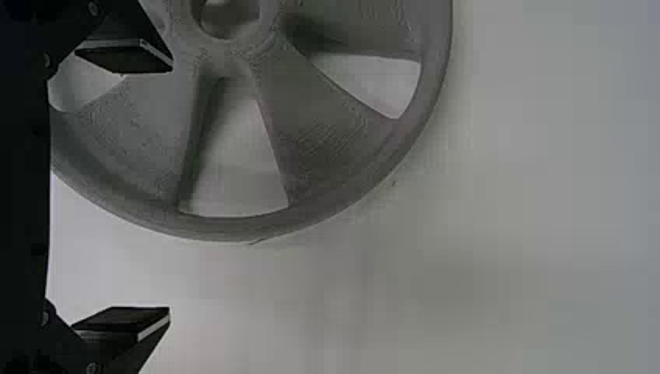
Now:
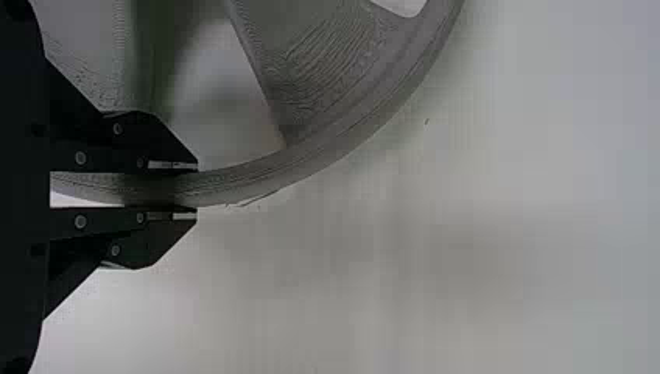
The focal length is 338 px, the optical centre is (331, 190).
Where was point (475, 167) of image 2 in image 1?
[429, 221]
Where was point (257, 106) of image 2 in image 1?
[266, 164]
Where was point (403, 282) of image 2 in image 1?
[366, 306]
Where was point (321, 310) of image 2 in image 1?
[300, 321]
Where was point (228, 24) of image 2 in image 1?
[250, 100]
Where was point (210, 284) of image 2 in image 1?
[219, 293]
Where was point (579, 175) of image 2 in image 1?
[511, 234]
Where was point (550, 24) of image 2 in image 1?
[497, 115]
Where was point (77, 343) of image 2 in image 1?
hidden
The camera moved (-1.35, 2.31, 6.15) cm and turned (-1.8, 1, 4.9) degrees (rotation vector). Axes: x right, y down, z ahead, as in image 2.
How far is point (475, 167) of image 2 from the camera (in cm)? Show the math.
In image 1: (429, 221)
Lens distortion: small
With the camera's turn undone = (429, 221) rotated by (1.8, -1, -4.9) degrees = (424, 202)
Shift in x = 424 - 475 = -51 px
Pixels from centre = 424 - 331 = 93 px
Depth = (focal length * move right - pixels from centre * move ahead) / shift = (338 * (-1.35) - 93 * 6.15) / (-51) = (-456.3 - 571.95) / (-51) = -1028.25 / (-51) = 20.2 cm
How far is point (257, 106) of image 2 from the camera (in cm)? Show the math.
In image 1: (266, 164)
Lens distortion: small
With the camera's turn undone = (266, 164) rotated by (1.8, -1, -4.9) degrees = (257, 159)
Shift in y = 159 - 106 = 53 px
Pixels from centre = 159 - 190 = -31 px
Depth = (focal length * move down - pixels from centre * move ahead) / shift = (338 * 2.31 - (-31) * 6.15) / 53 = (780.78 - (-190.65)) / 53 = 971.43 / 53 = 18.3 cm
